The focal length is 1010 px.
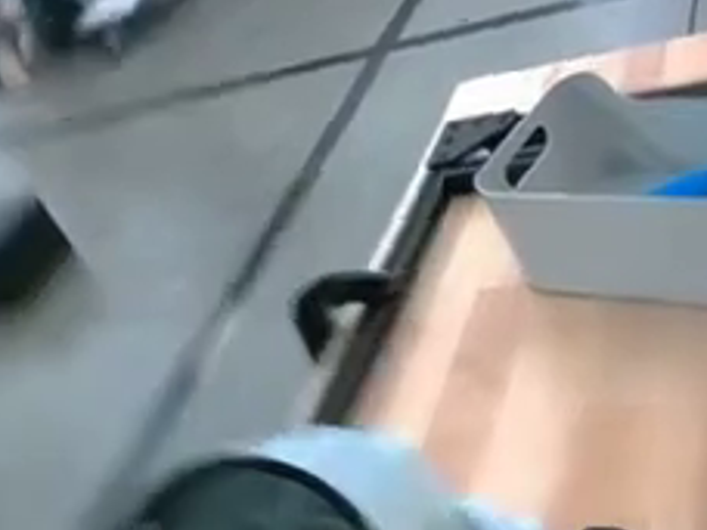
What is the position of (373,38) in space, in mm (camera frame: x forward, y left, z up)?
(3286, -54, 701)

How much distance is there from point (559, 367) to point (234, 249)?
81.45 inches

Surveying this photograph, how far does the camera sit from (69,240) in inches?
118.73

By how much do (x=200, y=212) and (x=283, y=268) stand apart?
0.491 m

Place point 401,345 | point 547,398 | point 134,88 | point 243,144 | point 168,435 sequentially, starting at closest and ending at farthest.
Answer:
1. point 547,398
2. point 401,345
3. point 168,435
4. point 243,144
5. point 134,88

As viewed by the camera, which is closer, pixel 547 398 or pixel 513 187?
pixel 547 398

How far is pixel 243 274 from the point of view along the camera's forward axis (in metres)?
2.498

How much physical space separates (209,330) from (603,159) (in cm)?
175.1

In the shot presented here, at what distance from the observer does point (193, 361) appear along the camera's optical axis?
7.512ft

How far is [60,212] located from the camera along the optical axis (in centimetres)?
321.0

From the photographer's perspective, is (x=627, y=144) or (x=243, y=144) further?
(x=243, y=144)

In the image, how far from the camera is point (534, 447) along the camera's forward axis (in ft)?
1.818

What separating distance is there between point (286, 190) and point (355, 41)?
0.801m

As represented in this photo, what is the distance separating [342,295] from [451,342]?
0.272 ft

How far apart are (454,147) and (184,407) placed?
1479 millimetres

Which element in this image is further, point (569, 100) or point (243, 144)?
point (243, 144)

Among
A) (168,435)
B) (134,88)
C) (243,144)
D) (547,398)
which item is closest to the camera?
(547,398)

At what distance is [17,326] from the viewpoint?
2738mm

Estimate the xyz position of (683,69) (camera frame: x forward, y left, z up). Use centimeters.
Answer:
(80.1, -24.7, 14.4)

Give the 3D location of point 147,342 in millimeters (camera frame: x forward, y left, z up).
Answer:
(2428, 507, -191)

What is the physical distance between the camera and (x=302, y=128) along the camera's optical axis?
2.997 meters

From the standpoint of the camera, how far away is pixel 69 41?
4.445 m

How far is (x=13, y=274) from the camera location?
9.022 ft
